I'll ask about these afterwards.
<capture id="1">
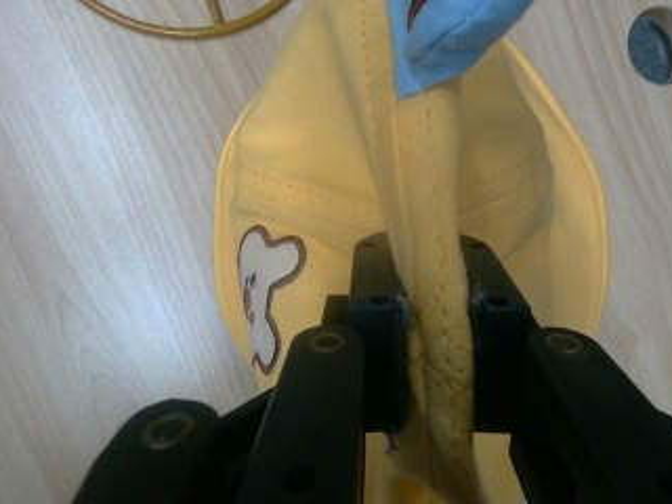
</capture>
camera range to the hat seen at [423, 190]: 0.081 meters
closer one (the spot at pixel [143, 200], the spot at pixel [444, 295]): the spot at pixel [444, 295]
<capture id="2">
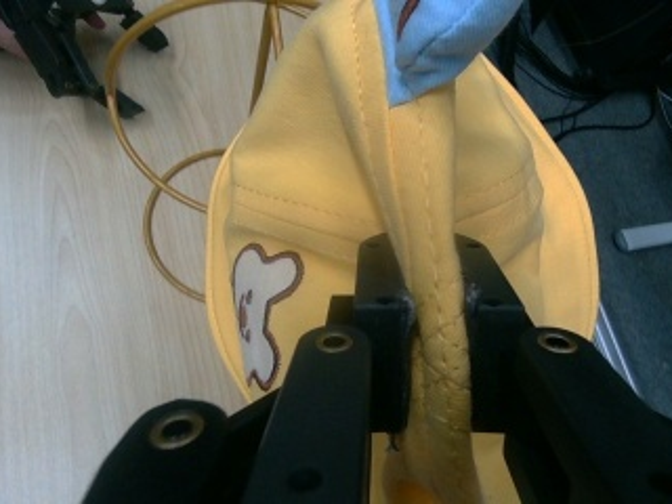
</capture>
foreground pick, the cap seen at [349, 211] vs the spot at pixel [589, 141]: the cap seen at [349, 211]
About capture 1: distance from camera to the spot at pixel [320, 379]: 0.065 meters
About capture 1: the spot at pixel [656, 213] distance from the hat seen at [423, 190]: 0.280 meters
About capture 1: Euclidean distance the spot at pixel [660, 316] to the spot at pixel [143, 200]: 0.328 meters
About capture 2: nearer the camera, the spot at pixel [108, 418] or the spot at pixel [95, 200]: the spot at pixel [108, 418]
